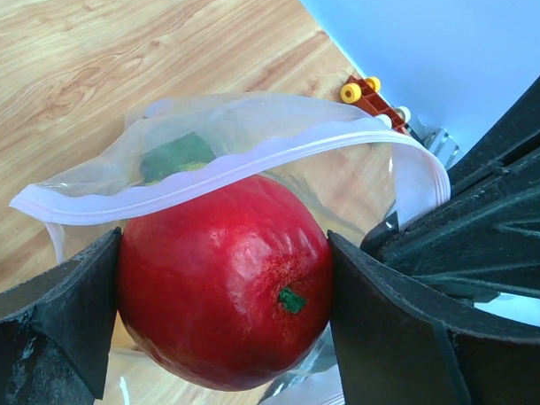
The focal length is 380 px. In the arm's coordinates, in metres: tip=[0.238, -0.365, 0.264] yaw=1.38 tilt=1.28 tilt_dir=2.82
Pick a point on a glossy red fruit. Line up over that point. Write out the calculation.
Glossy red fruit: at (224, 271)
Going straight down, the gripper lands at: (226, 240)
Error right in the picture ≈ -0.016 m
Error up in the picture ≈ -0.019 m
Picture right, in the arm's axes = (cos(yaw), sin(yaw)) = (cos(1.38), sin(1.38)) = (0.190, 0.982)
Picture up, in the arm's axes = (-sin(yaw), cos(yaw)) = (-0.982, 0.190)
Move = error right · picture right + error up · picture up = -0.016 · (0.190, 0.982) + (-0.019) · (-0.982, 0.190) = (0.016, -0.019) m
Target = tip + move = (0.238, -0.365) + (0.016, -0.019) = (0.254, -0.384) m
Distance to move = √(0.016² + (-0.019)²) = 0.025 m
Lined up to begin with (within 0.02 m)? 0.025 ≥ 0.02, so no
